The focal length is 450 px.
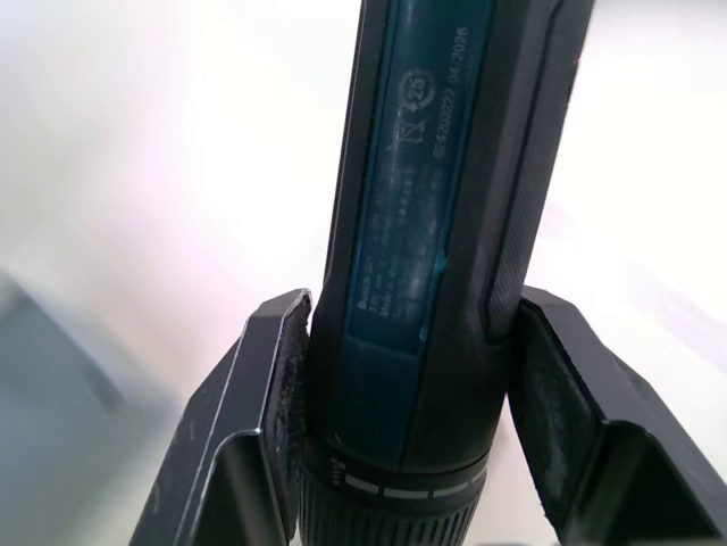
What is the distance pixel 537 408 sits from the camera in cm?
7.2

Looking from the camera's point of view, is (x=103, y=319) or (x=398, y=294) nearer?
(x=398, y=294)

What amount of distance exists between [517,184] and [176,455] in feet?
0.199

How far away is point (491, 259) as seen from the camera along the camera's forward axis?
6.8 cm

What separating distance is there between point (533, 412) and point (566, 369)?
1.3cm

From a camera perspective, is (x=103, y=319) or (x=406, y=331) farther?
(x=103, y=319)

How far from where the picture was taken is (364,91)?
0.069 metres

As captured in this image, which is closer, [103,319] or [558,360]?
[558,360]

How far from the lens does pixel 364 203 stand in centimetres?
7.0

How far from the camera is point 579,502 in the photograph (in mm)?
62

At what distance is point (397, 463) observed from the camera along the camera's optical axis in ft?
0.246

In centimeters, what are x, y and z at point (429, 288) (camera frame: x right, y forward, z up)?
(1.0, 6.8, -0.3)

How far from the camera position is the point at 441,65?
62 millimetres

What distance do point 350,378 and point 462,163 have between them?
0.039 m

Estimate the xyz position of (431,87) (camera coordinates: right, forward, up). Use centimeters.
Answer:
(1.0, 6.3, 2.6)

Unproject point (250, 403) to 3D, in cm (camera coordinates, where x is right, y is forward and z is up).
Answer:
(-1.5, 6.1, -1.8)

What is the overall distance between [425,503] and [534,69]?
7.1 cm

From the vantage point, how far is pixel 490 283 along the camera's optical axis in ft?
0.228

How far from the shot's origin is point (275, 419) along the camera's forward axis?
0.064 meters

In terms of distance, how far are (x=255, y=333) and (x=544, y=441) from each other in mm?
49

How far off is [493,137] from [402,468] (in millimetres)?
55
